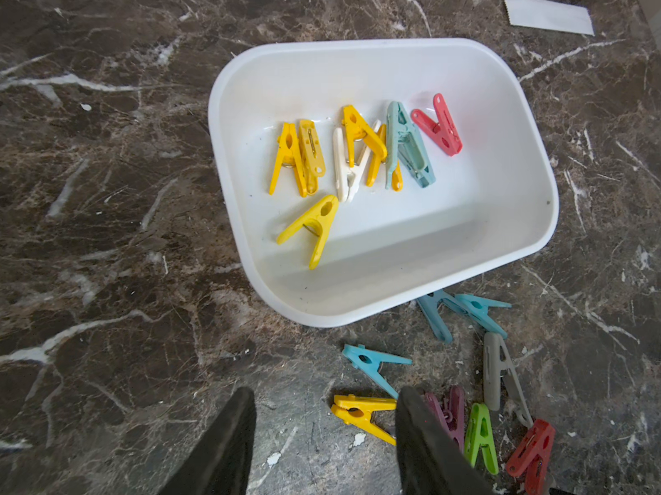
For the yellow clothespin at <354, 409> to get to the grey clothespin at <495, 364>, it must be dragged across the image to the right.
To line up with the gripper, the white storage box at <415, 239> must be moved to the left in this image.
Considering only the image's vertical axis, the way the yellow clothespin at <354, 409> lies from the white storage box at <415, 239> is down.
